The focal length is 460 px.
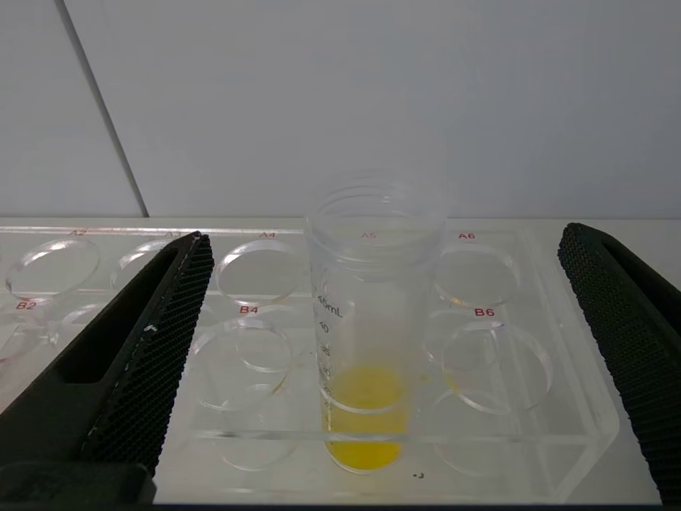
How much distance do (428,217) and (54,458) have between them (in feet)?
0.795

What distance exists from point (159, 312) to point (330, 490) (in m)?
0.110

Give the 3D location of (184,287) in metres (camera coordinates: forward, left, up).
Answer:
(0.108, 0.036, -0.008)

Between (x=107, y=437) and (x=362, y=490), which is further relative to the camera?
(x=362, y=490)

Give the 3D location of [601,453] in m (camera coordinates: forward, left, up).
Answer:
(0.178, -0.103, -0.078)

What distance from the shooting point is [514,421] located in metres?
0.186

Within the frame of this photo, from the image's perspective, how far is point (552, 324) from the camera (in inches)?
8.91

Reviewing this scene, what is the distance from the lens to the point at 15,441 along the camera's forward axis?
2.59 inches

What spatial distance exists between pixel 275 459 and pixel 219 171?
16.7 cm

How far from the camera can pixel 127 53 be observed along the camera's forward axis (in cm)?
22.8

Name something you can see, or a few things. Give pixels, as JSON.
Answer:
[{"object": "yellow tube", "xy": [367, 341]}]

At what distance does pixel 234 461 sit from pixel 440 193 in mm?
185

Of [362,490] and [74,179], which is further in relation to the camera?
[74,179]

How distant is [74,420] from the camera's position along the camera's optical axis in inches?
2.71

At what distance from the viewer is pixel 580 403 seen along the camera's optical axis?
0.636 feet

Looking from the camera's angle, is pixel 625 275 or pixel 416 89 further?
pixel 416 89

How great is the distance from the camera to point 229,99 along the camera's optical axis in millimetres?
242

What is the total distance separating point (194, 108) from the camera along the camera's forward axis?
246 mm
